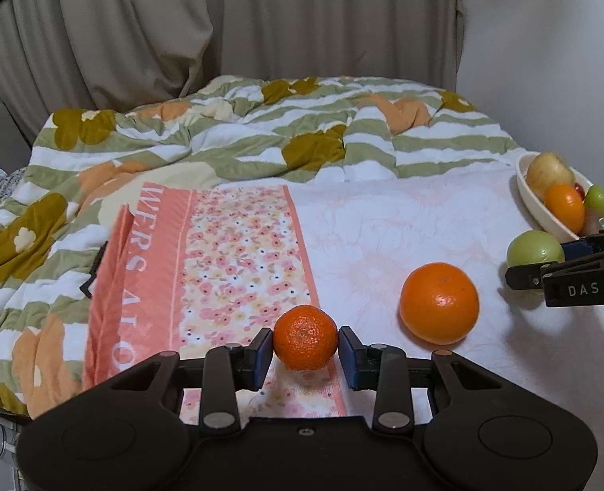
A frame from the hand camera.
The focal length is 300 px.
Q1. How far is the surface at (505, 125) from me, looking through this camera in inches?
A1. 36.8 in.

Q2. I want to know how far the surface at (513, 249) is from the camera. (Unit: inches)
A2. 7.9 in.

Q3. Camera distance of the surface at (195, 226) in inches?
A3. 11.2 in.

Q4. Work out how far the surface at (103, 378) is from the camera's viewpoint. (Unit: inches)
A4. 6.4 in.

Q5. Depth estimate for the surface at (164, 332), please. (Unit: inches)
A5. 8.1 in.

